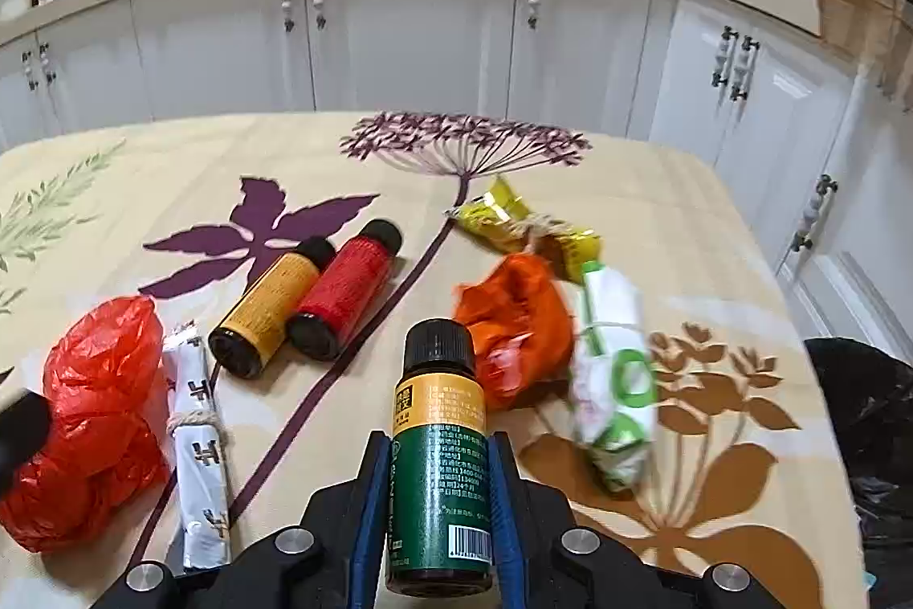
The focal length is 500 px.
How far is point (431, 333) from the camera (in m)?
0.13
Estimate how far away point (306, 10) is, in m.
0.85
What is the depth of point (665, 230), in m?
0.25
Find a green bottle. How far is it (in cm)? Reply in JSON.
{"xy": [439, 451], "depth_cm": 10.6}
